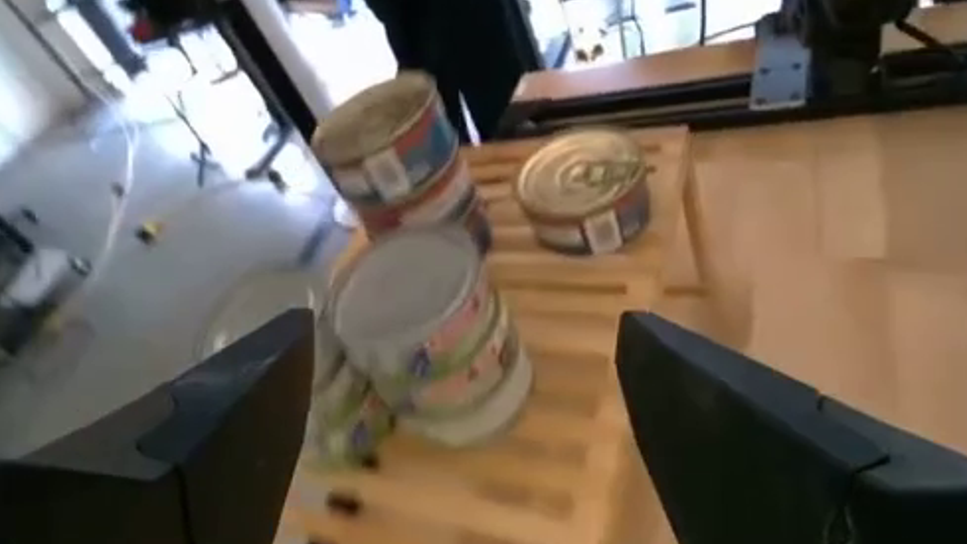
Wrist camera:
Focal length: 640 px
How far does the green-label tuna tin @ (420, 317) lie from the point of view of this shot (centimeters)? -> 30.3 centimeters
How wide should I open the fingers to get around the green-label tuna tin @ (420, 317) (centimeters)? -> 7.3 centimeters
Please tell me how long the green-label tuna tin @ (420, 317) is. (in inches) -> 4.7 inches
